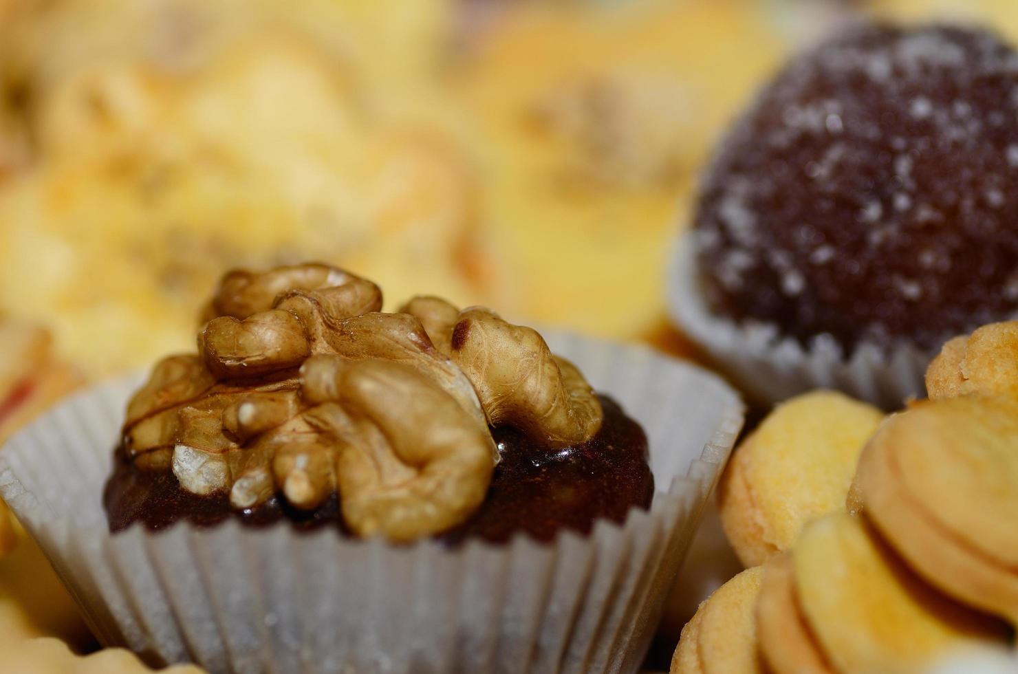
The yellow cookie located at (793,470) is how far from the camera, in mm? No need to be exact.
93
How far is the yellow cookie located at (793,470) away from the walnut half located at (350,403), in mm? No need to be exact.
30
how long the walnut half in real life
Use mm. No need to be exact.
28
